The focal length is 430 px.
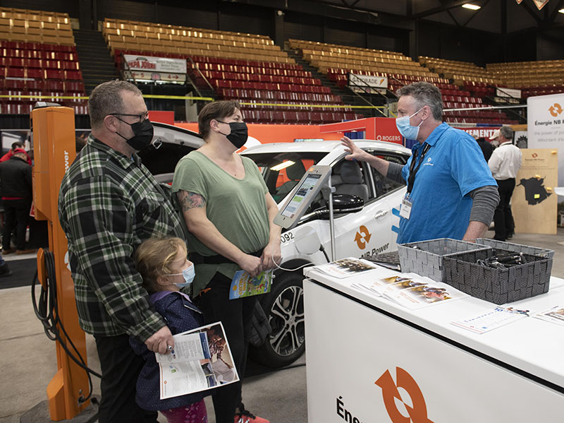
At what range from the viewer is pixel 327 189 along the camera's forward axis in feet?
8.70

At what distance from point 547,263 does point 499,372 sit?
0.52 metres

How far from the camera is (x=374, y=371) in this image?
58.9 inches

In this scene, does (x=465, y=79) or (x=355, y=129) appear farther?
(x=465, y=79)

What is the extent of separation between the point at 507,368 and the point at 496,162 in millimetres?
6656

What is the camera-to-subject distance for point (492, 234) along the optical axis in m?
7.98

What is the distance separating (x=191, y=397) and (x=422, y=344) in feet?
2.82

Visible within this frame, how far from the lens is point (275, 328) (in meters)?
2.83

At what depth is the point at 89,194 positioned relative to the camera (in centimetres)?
146

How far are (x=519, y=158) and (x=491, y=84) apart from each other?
16.1 m

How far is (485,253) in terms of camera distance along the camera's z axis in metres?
1.59

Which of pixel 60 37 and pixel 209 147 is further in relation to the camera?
pixel 60 37

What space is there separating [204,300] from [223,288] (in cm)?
11

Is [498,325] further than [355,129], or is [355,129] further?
[355,129]

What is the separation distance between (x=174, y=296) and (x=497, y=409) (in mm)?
1098

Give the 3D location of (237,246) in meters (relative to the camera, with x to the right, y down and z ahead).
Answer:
(-0.21, 0.17, 2.05)

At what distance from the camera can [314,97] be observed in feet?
45.3

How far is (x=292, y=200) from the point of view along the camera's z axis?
2.17 meters

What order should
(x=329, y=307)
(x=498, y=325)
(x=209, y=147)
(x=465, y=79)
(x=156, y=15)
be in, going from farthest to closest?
(x=465, y=79), (x=156, y=15), (x=209, y=147), (x=329, y=307), (x=498, y=325)

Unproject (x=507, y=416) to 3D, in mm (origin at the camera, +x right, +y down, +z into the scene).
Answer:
(556, 505, 1070)

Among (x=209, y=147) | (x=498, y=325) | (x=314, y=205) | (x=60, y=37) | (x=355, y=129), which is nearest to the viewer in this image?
(x=498, y=325)

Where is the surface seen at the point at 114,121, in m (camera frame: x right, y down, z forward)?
(-0.63, -0.34, 1.64)

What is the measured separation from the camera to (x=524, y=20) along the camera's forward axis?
71.8 feet
